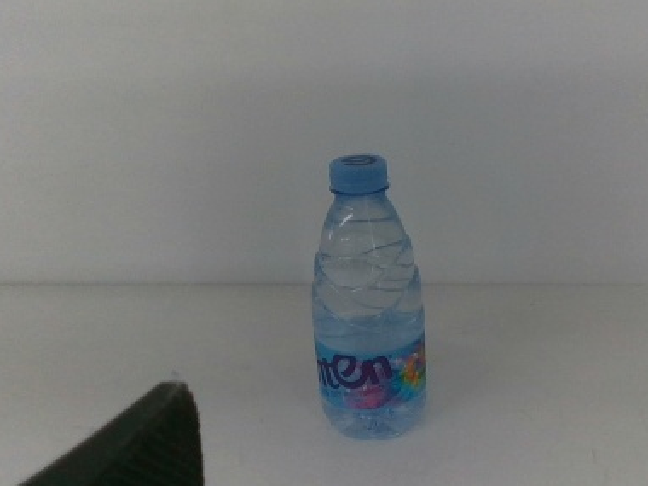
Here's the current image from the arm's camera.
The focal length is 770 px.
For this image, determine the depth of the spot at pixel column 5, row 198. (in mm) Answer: Its depth is about 697 millimeters.
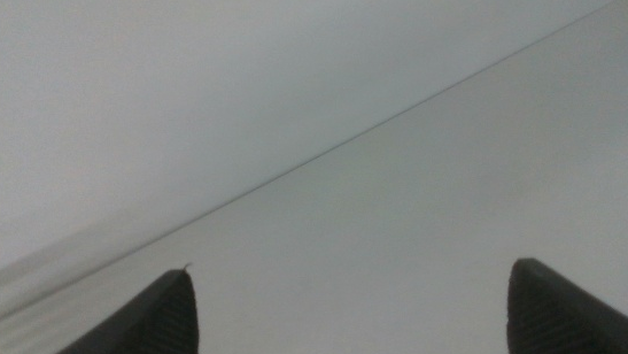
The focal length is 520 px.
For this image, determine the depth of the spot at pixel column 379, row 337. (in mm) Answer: Its depth is about 471 millimeters.
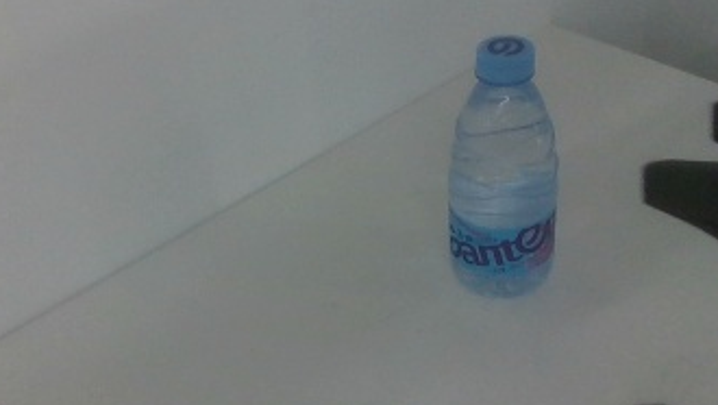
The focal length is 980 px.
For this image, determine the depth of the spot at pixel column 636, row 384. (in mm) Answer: Its depth is about 558 millimeters.
